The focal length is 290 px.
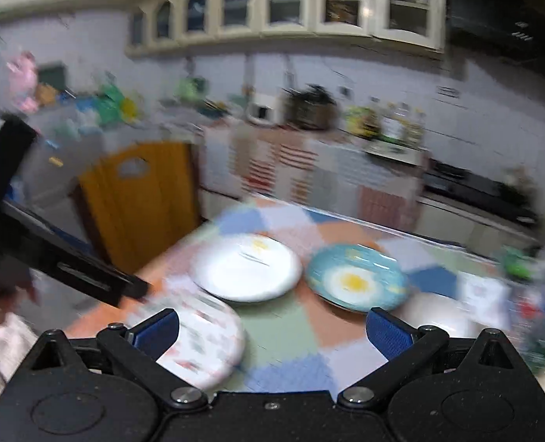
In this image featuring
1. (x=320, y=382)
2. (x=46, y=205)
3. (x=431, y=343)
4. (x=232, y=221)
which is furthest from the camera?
(x=46, y=205)

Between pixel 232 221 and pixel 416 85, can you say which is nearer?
pixel 232 221

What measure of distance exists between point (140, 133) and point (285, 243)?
1.961m

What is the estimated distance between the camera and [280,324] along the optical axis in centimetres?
46.5

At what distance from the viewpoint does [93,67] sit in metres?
1.809

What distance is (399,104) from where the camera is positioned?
1.541 meters

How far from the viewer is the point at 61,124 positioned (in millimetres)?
1009

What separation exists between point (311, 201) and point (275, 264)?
3.587 feet

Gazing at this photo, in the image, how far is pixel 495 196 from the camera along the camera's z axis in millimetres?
1193

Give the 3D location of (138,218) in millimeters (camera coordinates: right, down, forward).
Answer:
(-377, -11, 761)

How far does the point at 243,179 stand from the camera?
1802 millimetres

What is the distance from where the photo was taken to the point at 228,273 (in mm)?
570

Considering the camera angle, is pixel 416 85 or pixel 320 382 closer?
pixel 320 382

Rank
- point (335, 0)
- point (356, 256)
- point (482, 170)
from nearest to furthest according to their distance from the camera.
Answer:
point (356, 256) < point (335, 0) < point (482, 170)

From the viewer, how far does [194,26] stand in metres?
1.680

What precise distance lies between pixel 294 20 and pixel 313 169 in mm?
913

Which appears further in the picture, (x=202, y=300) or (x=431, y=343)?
(x=202, y=300)

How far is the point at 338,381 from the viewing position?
366 mm

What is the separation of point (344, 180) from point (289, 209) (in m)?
0.764

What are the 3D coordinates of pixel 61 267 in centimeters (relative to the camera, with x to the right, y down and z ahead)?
(-15.0, 2.9, 16.5)

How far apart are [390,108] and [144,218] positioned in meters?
1.507

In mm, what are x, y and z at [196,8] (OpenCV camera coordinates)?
(-531, -1525, 1612)

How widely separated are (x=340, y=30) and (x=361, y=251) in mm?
1284
